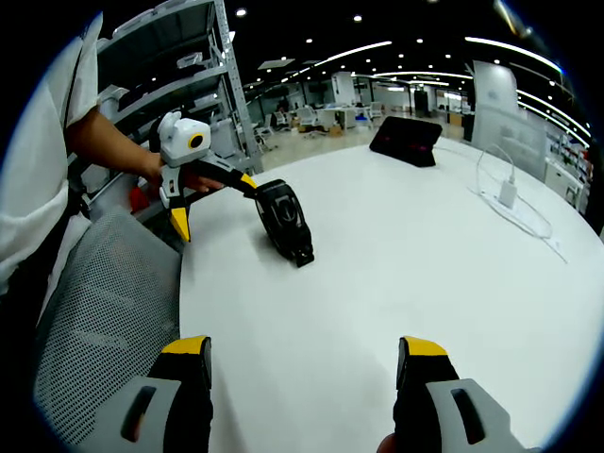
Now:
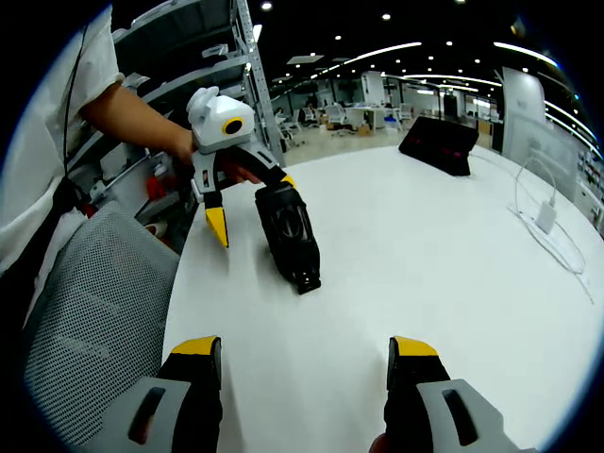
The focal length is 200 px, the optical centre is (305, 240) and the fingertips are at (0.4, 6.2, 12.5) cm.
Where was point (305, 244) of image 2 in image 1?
[299, 227]
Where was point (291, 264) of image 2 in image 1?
[288, 244]
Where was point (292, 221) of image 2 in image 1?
[289, 208]
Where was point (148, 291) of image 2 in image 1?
[157, 285]
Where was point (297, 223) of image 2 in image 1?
[293, 210]
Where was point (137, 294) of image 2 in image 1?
[147, 289]
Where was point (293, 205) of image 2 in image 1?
[288, 196]
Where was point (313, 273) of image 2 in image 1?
[307, 250]
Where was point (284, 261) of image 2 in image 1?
[282, 242]
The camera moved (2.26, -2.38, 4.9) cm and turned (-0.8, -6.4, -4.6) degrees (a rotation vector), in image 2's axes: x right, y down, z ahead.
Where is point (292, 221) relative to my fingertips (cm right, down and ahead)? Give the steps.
Match in image 1: (289, 208)
Lens distortion: small
Without the rotation = (289, 208) rotated by (0.8, 6.4, 4.6) degrees = (314, 205)
Parallax in x = 314 - 292 = 22 px
Pixels from centre = 314 - 305 = 9 px
Depth = (focal length * move right - pixels from centre * move ahead) / parallax = (200 * 2.26 - 9 * 4.9) / 22 = (452 - 44.1) / 22 = 407.9 / 22 = 18.5 cm
Right of the camera = (x - centre x) * depth / focal length = (292 - 305) * 18.5 / 200 = -1.2 cm
Down from the camera = (y - centre y) * depth / focal length = (221 - 240) * 18.5 / 200 = -1.8 cm
Offset = (right, down, depth) - fingertips = (-1.2, -1.8, 18.5) - (0.4, 6.2, 12.5) = (-1.6, -8.0, 6.0) cm
Would the fingertips close on that exact spot? no
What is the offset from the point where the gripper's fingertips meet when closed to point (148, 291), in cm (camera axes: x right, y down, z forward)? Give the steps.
Match in image 1: (157, 285)
Lens distortion: too large to triangulate
Depth ~ 21.1 cm
Right of the camera ~ -22.1 cm
Down from the camera ~ 7.1 cm
Offset = (right, down, depth) - fingertips = (-22.1, 7.1, 21.1) - (0.4, 6.2, 12.5) = (-22.5, 0.9, 8.6) cm
Would the fingertips close on that exact spot? no
